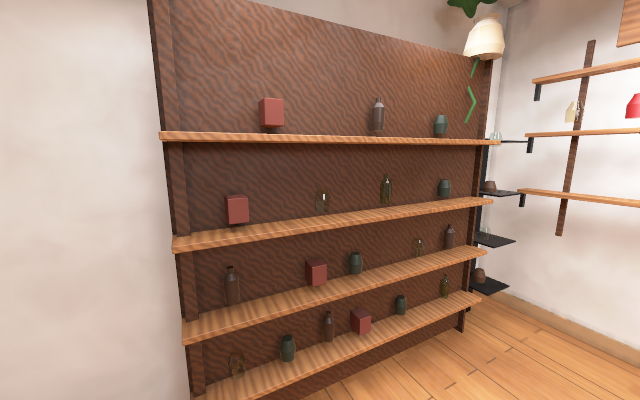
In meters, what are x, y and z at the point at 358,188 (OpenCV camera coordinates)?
(0.256, -0.076, 1.747)

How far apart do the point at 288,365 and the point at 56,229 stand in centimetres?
149.1

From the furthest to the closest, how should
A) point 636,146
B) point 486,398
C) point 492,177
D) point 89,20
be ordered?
point 492,177 > point 636,146 > point 486,398 > point 89,20

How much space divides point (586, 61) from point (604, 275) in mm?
1797

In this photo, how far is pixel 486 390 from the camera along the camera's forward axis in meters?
1.932

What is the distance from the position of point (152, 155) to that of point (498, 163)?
332.9 centimetres

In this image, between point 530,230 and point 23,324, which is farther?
point 530,230

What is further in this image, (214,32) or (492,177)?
(492,177)

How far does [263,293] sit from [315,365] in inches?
22.18

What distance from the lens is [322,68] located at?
4.902 ft

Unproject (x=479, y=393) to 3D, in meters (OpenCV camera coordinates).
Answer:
(1.159, 1.406, 1.908)

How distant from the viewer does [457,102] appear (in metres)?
2.054

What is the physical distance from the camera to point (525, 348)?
92.14 inches

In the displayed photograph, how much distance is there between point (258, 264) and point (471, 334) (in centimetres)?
226.6

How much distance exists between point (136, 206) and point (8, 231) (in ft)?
1.765

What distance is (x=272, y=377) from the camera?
153.5cm

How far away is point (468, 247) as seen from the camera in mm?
2343

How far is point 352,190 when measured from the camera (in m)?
1.727

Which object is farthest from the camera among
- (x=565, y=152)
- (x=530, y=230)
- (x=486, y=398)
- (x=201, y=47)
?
(x=530, y=230)

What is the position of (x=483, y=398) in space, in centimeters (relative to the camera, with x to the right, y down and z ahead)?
(116.4, 141.3, 187.0)

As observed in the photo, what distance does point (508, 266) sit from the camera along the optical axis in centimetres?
297.5

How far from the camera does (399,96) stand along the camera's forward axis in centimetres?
178.1

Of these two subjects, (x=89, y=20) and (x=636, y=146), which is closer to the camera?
(x=89, y=20)
